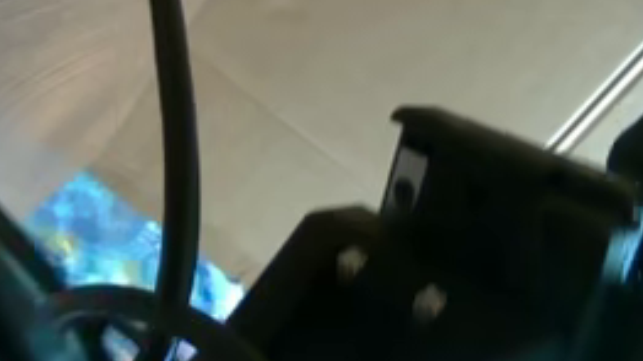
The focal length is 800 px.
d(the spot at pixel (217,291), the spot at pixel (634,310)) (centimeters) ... 91
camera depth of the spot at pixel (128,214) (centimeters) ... 103
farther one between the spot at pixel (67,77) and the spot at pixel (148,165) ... spot at pixel (148,165)
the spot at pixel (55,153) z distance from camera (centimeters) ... 72
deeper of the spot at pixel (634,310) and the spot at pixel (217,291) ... spot at pixel (217,291)
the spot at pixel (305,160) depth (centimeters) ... 97
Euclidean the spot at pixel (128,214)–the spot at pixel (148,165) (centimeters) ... 7
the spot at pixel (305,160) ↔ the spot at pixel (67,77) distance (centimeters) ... 44
